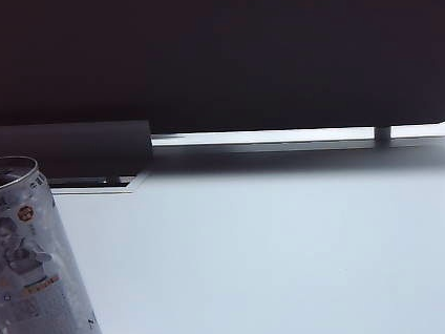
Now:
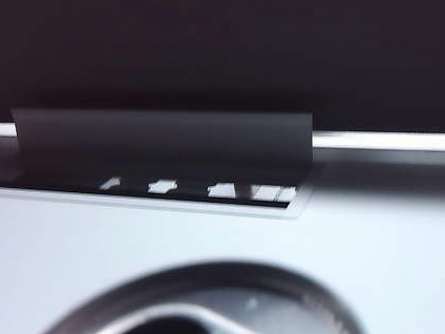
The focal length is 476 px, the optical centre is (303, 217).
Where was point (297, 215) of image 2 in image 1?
[133, 191]
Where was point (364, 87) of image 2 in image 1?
[181, 101]
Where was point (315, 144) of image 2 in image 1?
[155, 143]
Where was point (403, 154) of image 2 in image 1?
[221, 148]
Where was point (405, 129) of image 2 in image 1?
[215, 129]
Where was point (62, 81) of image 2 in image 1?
out of view
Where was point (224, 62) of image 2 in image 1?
[78, 87]
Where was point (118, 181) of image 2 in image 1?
hidden
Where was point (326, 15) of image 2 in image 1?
[146, 53]
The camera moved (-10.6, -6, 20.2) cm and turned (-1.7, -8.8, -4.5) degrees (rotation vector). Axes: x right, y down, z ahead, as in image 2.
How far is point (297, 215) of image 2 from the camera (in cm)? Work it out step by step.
In image 1: (133, 191)
Lens distortion: small
Corrected for the turn = (133, 191) rotated by (1.7, 8.8, 4.5) degrees = (214, 168)
Parallax in x = 214 - 297 = -83 px
Pixels from centre = 214 - 303 = -89 px
Depth = (focal length * move right - pixels from centre * move ahead) / parallax = (476 * (-10.6) - (-89) * 20.2) / (-83) = (-5045.6 - (-1797.8)) / (-83) = -3247.8 / (-83) = 39.1 cm
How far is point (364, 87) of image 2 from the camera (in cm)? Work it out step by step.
In image 1: (181, 101)
Lens distortion: small
Corrected for the turn = (181, 101) rotated by (1.7, 8.8, 4.5) degrees = (266, 83)
Parallax in x = 266 - 364 = -98 px
Pixels from centre = 266 - 303 = -37 px
Depth = (focal length * move right - pixels from centre * move ahead) / parallax = (476 * (-10.6) - (-37) * 20.2) / (-98) = (-5045.6 - (-747.4)) / (-98) = -4298.2 / (-98) = 43.9 cm
